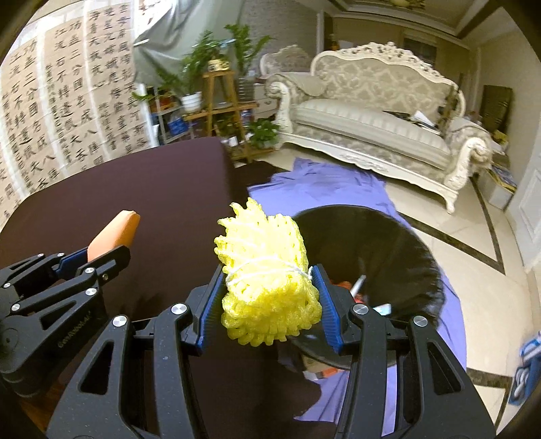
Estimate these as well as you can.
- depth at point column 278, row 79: 1.44 meters
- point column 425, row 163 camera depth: 1.13 meters
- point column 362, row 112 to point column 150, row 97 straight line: 1.45 meters
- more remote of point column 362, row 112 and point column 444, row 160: point column 362, row 112
